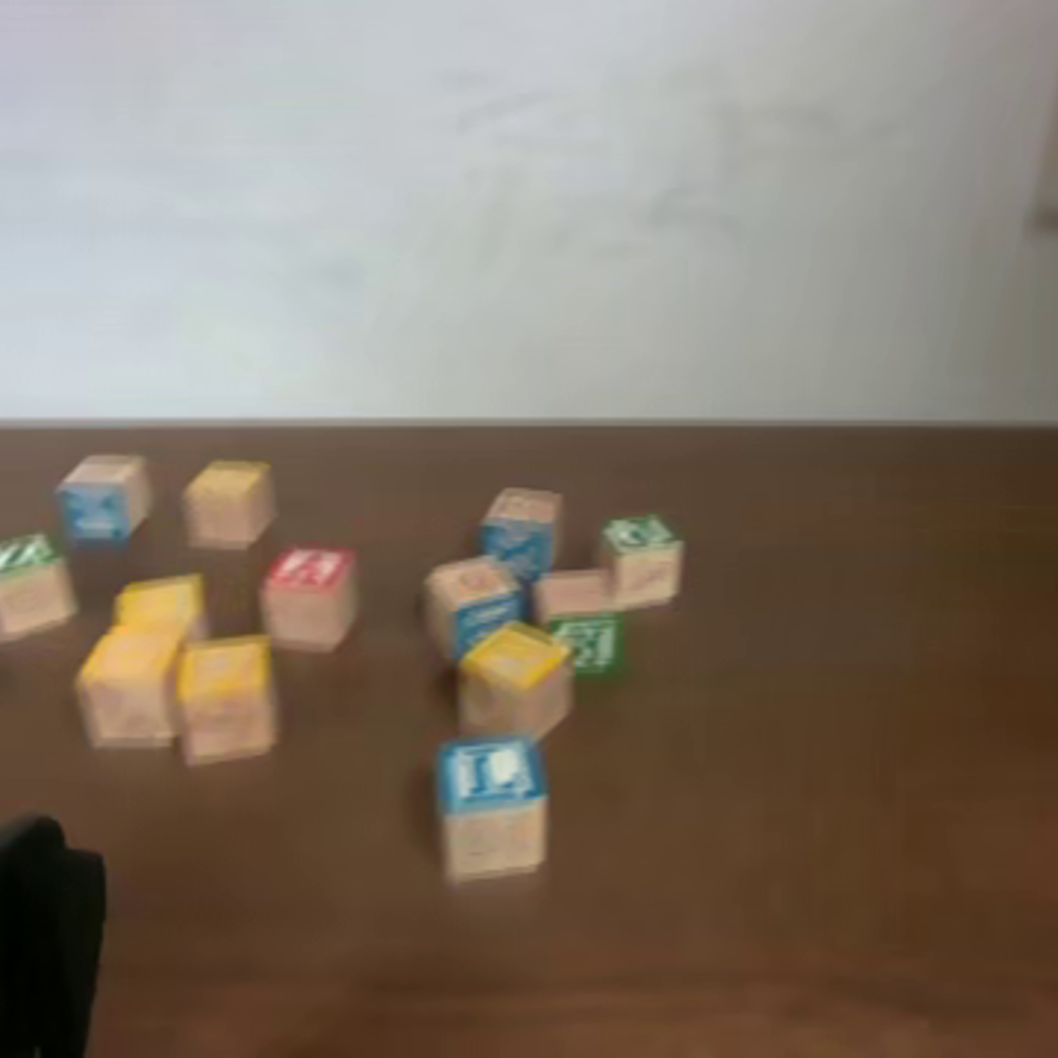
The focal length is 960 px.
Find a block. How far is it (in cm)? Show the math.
Location: (489, 777)
Edges: (492, 739), (492, 874)
Size in pixels = 874 - 739 = 135 px
Real size: about 4.3 cm
Distance from the camera = focal length * real size / size in pixels = 960 * 4.3 / 135 = 30.6 cm
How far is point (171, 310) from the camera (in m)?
0.591
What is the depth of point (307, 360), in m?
0.611
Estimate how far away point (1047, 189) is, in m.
0.572
